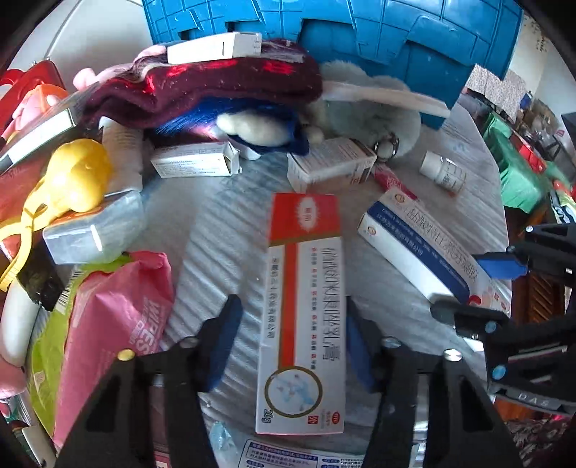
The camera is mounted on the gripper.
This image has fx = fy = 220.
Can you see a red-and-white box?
yes
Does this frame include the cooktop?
no
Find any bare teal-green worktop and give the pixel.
I can't see the bare teal-green worktop here.
